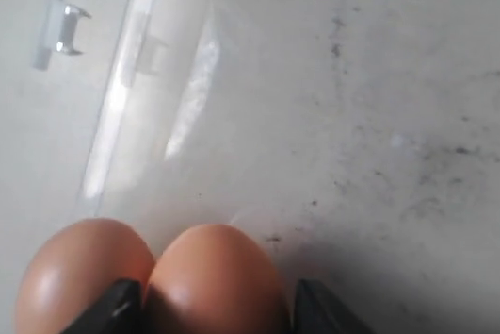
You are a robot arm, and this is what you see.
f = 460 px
Please estimate how far the small clip @ (59,30) lies ahead of the gripper tips along its pointing axis.
0.093m
Side of the small clip @ (59,30) with respect to the end effector: left or right?
Left
I'd like to know the vertical offset, gripper frame, from my fingers' line to the small clip @ (59,30).
Up by 0.066m
